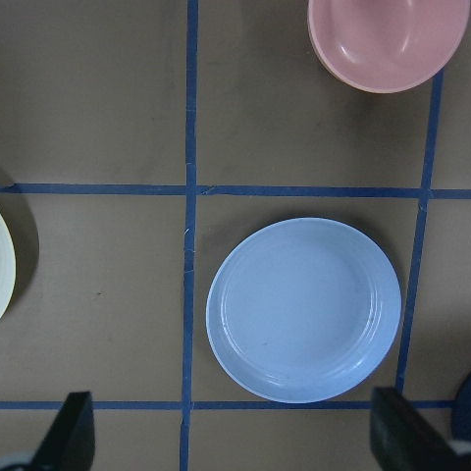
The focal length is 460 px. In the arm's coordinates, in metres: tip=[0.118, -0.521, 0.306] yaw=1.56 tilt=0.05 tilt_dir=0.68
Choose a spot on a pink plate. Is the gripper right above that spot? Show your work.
Pink plate: pixel (384, 46)
Where the gripper would land: (198, 246)
Offset right in the image ~ 0.177 m
Offset up in the image ~ 0.188 m
Image right, in the arm's axes = (cos(yaw), sin(yaw)) = (cos(1.56), sin(1.56)) = (0.011, 1.000)
Image up, in the arm's axes = (-sin(yaw), cos(yaw)) = (-1.000, 0.011)
Move = offset right * image right + offset up * image up = 0.177 * (0.011, 1.000) + 0.188 * (-1.000, 0.011) = (-0.186, 0.179) m
Goal = tip + move = (0.118, -0.521) + (-0.186, 0.179) = (-0.068, -0.342) m
Length of the move = sqrt((-0.186)**2 + 0.179**2) = 0.258 m
Lined up (within 0.02 m)? 0.258 >= 0.02, so no
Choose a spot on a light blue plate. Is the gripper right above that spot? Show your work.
Light blue plate: pixel (303, 306)
Where the gripper would land: (198, 246)
Offset right in the image ~ 0.110 m
Offset up in the image ~ -0.068 m
Image right, in the arm's axes = (cos(yaw), sin(yaw)) = (cos(1.56), sin(1.56)) = (0.011, 1.000)
Image up, in the arm's axes = (-sin(yaw), cos(yaw)) = (-1.000, 0.011)
Move = offset right * image right + offset up * image up = 0.110 * (0.011, 1.000) + (-0.068) * (-1.000, 0.011) = (0.069, 0.109) m
Goal = tip + move = (0.118, -0.521) + (0.069, 0.109) = (0.187, -0.412) m
Length of the move = sqrt(0.069**2 + 0.109**2) = 0.129 m
Lined up (within 0.02 m)? 0.129 >= 0.02, so no
